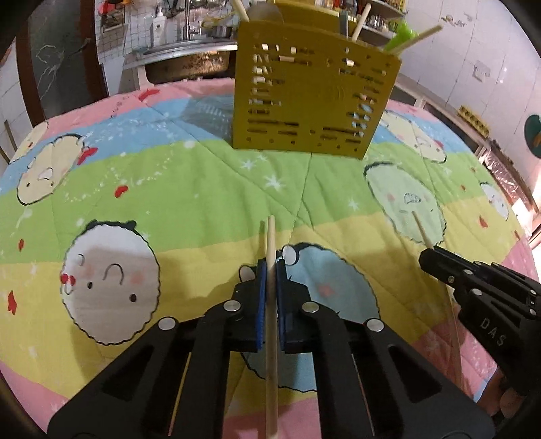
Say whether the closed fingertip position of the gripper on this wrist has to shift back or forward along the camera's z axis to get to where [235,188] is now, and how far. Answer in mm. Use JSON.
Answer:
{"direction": "forward", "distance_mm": 37}

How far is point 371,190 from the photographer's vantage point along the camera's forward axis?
187 millimetres

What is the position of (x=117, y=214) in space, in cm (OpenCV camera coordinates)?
(-12.6, 0.0, 13.8)

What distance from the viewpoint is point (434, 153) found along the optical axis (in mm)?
270

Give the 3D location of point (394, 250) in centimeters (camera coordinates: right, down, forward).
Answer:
(10.4, 2.9, 15.1)

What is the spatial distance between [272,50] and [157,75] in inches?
37.33

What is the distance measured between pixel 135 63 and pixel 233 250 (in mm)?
904

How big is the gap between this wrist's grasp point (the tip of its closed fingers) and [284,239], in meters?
0.026

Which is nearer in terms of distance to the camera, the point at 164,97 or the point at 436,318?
the point at 436,318

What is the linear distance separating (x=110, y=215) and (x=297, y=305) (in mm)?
160

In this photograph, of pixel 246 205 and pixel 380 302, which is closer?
pixel 380 302

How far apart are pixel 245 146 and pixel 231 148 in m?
0.015

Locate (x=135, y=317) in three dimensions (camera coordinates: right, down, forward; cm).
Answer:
(-8.5, 6.4, 9.9)

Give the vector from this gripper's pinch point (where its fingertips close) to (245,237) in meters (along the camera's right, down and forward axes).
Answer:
(-0.017, -0.019, 0.013)

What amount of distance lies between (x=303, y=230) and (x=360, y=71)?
0.499ft

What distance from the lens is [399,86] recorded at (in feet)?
3.331

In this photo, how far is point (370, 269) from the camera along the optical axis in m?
0.139

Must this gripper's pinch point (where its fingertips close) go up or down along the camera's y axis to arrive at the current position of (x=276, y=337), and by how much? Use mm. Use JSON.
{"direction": "down", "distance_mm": 33}

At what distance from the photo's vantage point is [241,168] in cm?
18.4

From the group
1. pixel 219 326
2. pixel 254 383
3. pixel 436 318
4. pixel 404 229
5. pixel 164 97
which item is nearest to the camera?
pixel 219 326

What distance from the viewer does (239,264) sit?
132mm

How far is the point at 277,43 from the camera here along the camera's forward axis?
0.406 feet

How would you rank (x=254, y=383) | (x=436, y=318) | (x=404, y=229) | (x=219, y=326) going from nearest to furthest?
(x=219, y=326)
(x=254, y=383)
(x=436, y=318)
(x=404, y=229)

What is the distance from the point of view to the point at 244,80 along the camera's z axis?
0.150m

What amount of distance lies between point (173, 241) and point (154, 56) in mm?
884

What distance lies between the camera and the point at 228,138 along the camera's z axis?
20.7cm

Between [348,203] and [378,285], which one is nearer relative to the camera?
[378,285]
